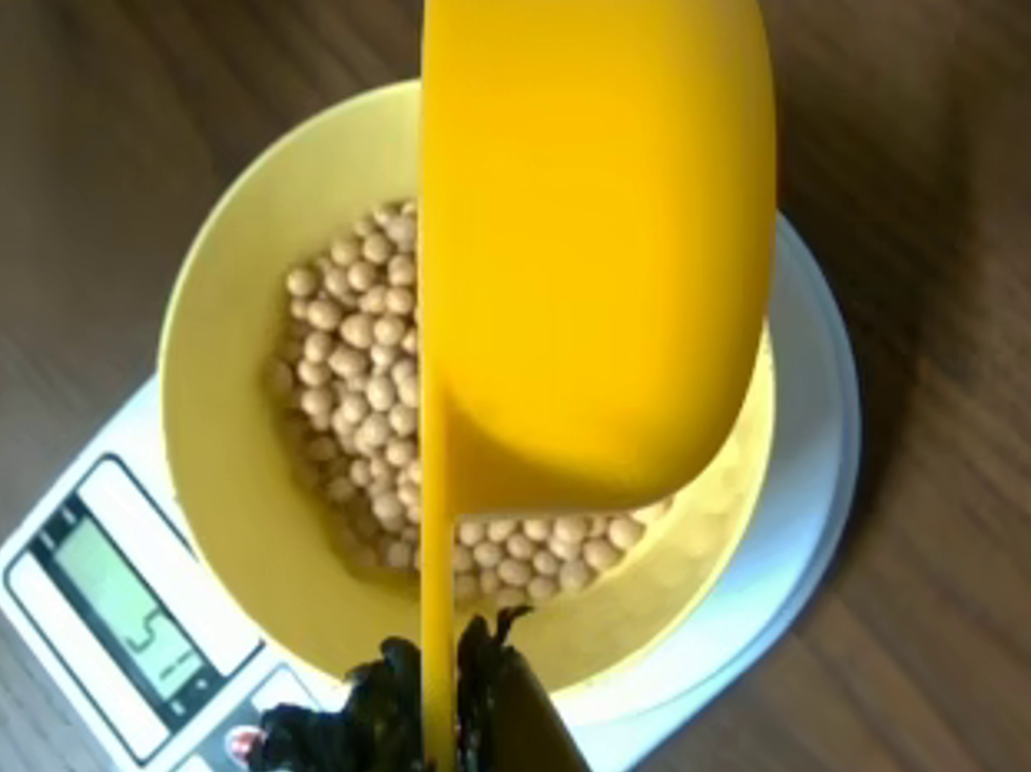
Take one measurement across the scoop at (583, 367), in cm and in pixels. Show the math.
Real size ≈ 2.9 cm
Edges: (424, 365), (752, 370)
Apparent size = √((752 − 424)² + (370 − 365)²) = 328 px
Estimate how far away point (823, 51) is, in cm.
26.4
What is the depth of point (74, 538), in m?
0.29
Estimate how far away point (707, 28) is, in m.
0.09
